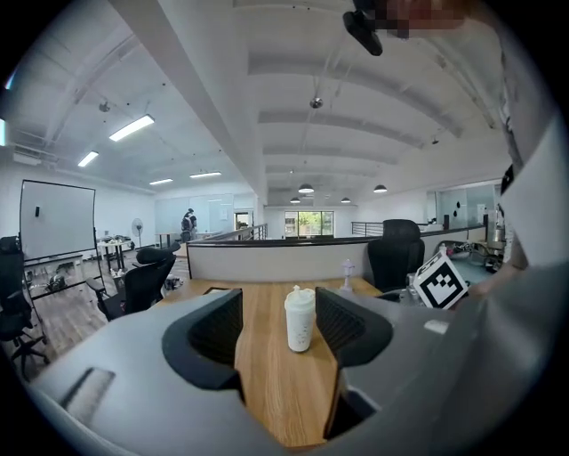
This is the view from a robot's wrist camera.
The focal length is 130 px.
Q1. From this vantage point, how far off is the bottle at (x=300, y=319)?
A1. The camera is 30.9 cm from the bottle at (x=300, y=319).

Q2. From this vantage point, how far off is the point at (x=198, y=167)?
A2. The camera is 486.1 cm from the point at (x=198, y=167).

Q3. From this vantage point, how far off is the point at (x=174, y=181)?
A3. The camera is 488.3 cm from the point at (x=174, y=181).

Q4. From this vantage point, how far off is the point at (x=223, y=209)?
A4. The camera is 523.2 cm from the point at (x=223, y=209).

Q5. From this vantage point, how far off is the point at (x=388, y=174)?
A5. The camera is 484.9 cm from the point at (x=388, y=174).

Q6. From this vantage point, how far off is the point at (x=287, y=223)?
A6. The camera is 659.1 cm from the point at (x=287, y=223).

